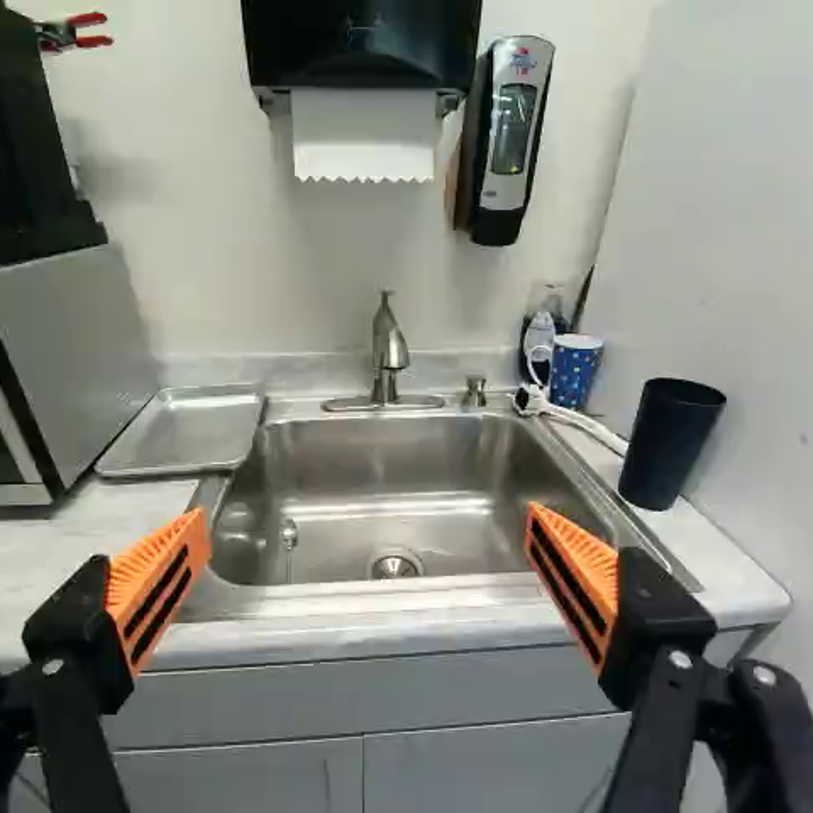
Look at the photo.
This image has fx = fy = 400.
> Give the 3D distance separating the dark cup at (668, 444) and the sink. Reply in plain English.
I get 19.5 inches.
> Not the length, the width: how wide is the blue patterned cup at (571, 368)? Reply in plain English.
Looks like 3.2 inches.
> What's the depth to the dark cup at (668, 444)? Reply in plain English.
Maybe 20.5 inches.
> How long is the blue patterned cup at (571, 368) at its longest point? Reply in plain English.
Probably 5.7 inches.
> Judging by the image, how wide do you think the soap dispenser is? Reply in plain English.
About 5.1 inches across.
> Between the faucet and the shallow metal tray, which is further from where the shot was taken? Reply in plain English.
It's the shallow metal tray.
